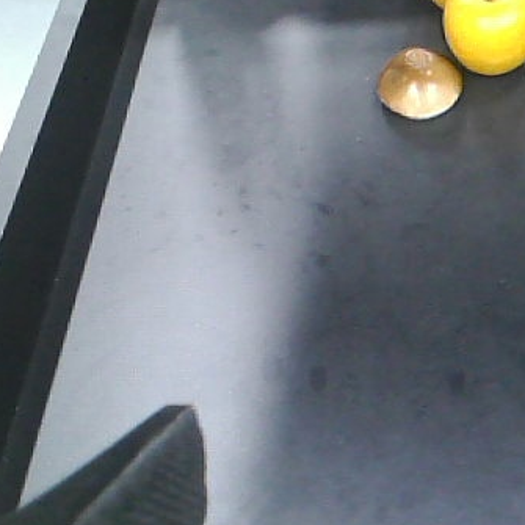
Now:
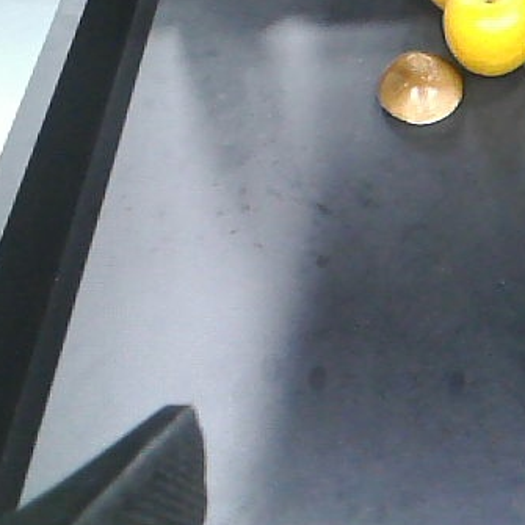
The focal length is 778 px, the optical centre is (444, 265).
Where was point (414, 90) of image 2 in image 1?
[413, 84]
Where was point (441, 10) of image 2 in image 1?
[440, 9]
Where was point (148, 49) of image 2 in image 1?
[147, 48]
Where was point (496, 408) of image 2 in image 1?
[496, 407]
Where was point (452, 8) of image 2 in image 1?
[451, 7]
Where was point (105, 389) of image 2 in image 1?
[105, 389]
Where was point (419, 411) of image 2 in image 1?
[419, 410]
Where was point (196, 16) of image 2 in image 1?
[196, 16]
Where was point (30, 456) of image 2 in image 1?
[30, 457]
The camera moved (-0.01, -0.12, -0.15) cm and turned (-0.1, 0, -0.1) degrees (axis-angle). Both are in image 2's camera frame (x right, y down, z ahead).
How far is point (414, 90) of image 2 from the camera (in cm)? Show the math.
In image 1: (413, 84)
Lens distortion: small
Corrected for the turn = (413, 84) rotated by (0.1, 0, 0.1) degrees = (413, 83)
Shift in y = 83 - 90 = -7 px, too small to triangulate
Depth ≈ 62.5 cm
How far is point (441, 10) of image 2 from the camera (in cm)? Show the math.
In image 1: (440, 9)
Lens distortion: small
Corrected for the turn = (440, 9) rotated by (0.1, 0, 0.1) degrees = (440, 7)
Shift in y = 7 - 10 = -3 px, too small to triangulate
Depth ≈ 69.9 cm
